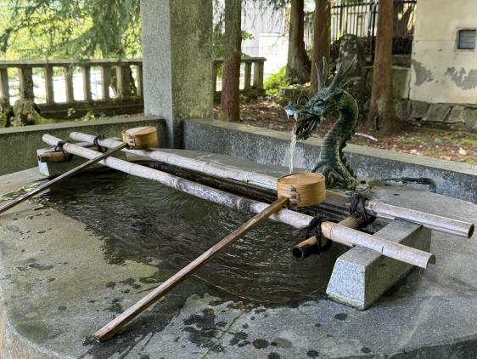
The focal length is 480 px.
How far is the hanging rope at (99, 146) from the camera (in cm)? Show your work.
Edge pixels: (100, 135), (100, 152)
Real span ≈ 14.0 cm
Span in the image = 152 - 135 = 17 px
Distance = focal length * real span / span in the image = 480 * 14.0 / 17 = 395.3 cm
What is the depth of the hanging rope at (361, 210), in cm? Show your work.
Edge pixels: (362, 194), (362, 225)
Real span ≈ 15.0 cm
Span in the image = 225 - 194 = 31 px
Distance = focal length * real span / span in the image = 480 * 15.0 / 31 = 232.3 cm
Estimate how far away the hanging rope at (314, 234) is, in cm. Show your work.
Edge pixels: (291, 253), (331, 241)
Real span ≈ 19.1 cm
Span in the image = sqrt((331 - 291)^2 + (253 - 241)^2) = 42 px
Distance = focal length * real span / span in the image = 480 * 19.1 / 42 = 218.3 cm
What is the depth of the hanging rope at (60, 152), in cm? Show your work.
Edge pixels: (62, 140), (62, 162)
Real span ≈ 18.1 cm
Span in the image = 162 - 140 = 22 px
Distance = focal length * real span / span in the image = 480 * 18.1 / 22 = 394.9 cm
